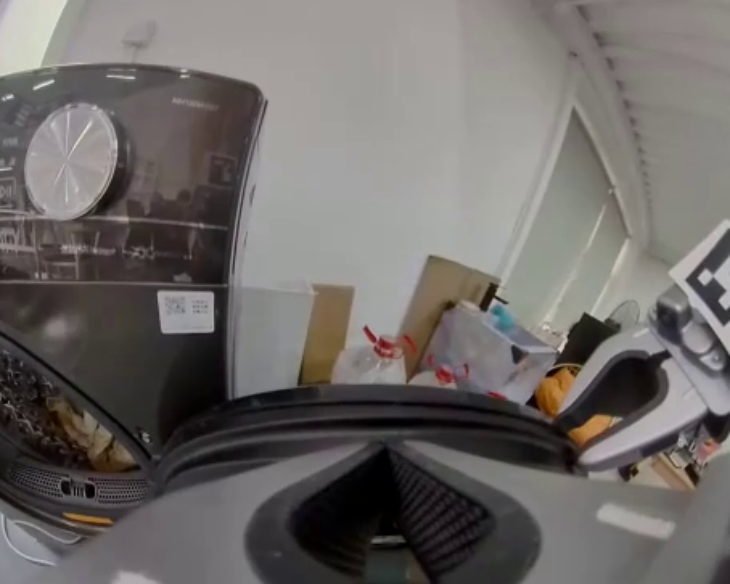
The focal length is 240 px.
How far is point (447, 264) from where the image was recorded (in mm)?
1203

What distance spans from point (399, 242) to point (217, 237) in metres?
0.957

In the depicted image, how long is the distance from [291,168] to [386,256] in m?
0.516

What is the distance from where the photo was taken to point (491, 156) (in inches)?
40.50

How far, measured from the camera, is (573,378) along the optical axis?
1118 mm

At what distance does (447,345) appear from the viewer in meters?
1.246

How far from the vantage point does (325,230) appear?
2.998 feet

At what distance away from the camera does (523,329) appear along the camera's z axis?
1195mm

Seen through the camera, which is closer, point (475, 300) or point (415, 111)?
point (415, 111)

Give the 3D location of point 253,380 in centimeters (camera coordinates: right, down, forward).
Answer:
(-39.8, 30.3, 77.6)

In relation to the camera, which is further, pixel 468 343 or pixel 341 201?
pixel 468 343

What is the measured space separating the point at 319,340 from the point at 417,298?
1.754 ft

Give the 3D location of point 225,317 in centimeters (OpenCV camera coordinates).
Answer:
(-10.5, 1.7, 16.9)

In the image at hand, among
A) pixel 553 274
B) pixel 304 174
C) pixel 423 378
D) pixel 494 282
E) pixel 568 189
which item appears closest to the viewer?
pixel 304 174

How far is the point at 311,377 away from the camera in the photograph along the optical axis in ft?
3.589

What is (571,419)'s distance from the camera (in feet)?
0.450

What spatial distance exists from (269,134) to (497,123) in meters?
1.002

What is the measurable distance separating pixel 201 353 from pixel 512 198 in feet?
4.820

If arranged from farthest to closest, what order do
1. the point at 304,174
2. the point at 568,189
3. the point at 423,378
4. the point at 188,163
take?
the point at 568,189
the point at 423,378
the point at 304,174
the point at 188,163

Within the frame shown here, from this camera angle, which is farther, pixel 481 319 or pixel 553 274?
pixel 553 274

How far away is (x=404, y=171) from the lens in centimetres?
93.0

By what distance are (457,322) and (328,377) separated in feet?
2.373

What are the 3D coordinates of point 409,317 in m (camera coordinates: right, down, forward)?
(0.235, 0.135, 1.264)
